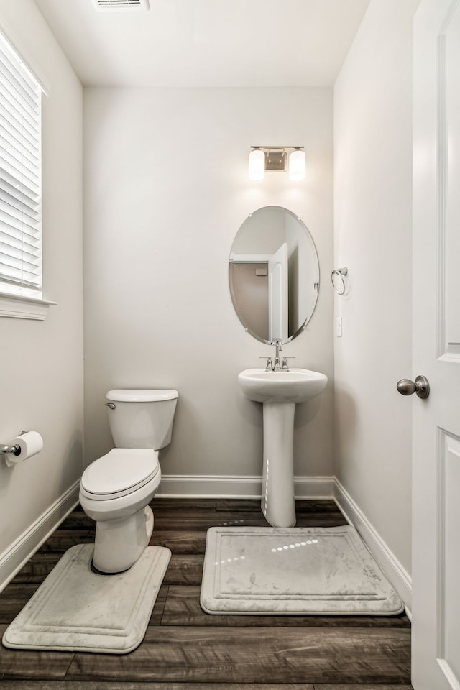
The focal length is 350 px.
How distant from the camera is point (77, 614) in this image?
1.26 metres

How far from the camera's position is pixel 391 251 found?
1406 mm

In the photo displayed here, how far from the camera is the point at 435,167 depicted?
0.84 meters

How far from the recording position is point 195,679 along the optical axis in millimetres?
1055

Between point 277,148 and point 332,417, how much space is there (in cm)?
167

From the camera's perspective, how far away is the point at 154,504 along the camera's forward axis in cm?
211

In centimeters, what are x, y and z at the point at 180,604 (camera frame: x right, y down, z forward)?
(-19, 98, 133)

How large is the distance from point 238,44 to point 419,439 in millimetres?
2075

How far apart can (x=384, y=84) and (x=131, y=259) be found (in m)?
1.54

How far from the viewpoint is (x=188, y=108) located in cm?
215

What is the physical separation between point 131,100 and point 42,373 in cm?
172

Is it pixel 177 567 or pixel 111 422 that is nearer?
pixel 177 567

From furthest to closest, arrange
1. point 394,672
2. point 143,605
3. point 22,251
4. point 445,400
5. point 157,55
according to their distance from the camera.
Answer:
point 157,55 → point 22,251 → point 143,605 → point 394,672 → point 445,400

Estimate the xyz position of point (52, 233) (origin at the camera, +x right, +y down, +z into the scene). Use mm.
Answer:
(-923, -580, 1818)

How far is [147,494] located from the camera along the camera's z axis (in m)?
1.51

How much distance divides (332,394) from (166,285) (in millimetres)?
1237

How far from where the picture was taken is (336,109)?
6.92 ft

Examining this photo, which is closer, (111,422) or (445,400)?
(445,400)

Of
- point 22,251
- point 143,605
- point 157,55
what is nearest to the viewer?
point 143,605

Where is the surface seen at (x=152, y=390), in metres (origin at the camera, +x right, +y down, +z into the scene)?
(-0.47, 0.27, 2.11)

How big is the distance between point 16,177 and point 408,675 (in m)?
2.32

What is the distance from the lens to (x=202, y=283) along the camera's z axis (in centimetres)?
217

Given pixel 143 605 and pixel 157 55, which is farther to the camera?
pixel 157 55
